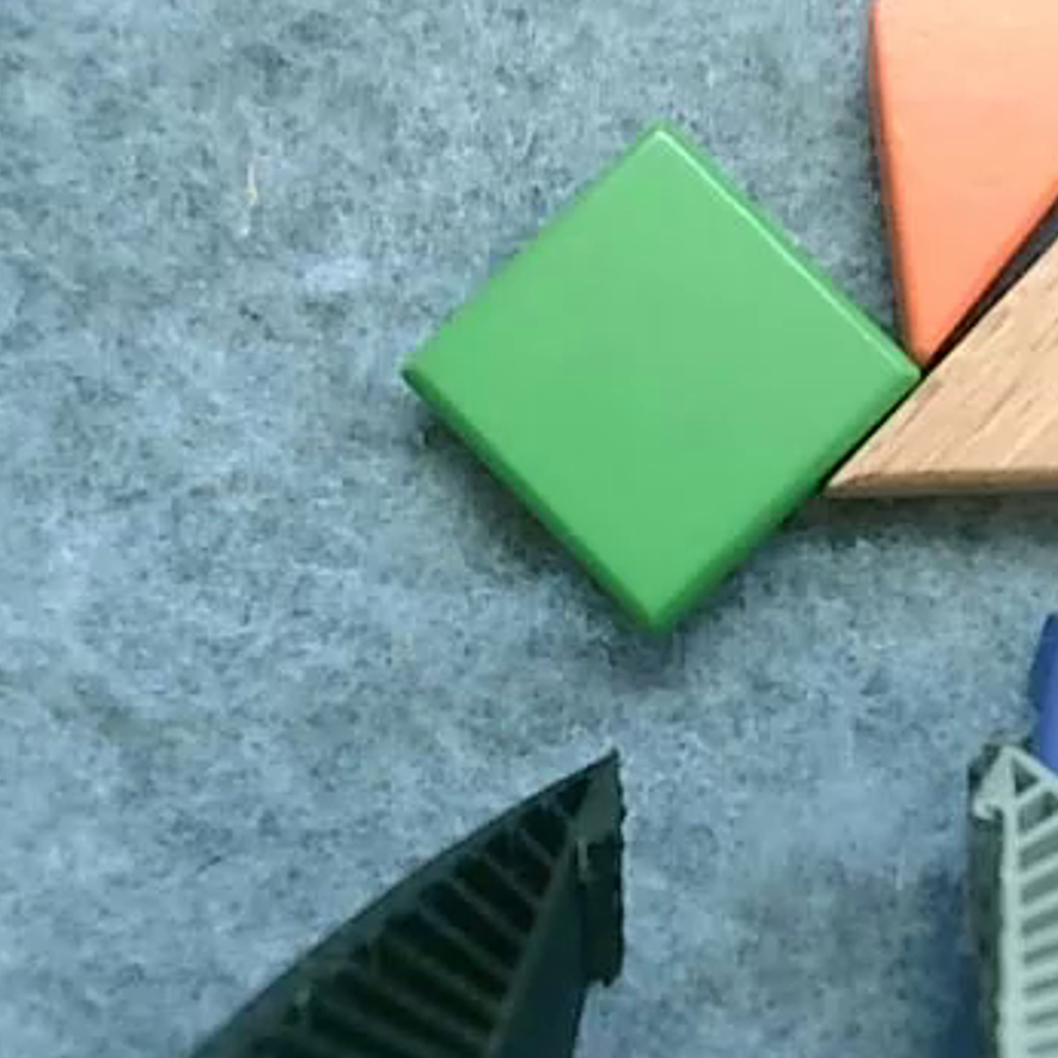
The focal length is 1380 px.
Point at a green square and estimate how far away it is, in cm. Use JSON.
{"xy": [655, 374], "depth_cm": 12.8}
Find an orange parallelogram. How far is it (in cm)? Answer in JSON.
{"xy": [1028, 22], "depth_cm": 13.0}
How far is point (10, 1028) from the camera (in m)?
0.133
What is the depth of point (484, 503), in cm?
13.7
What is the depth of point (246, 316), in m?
0.139
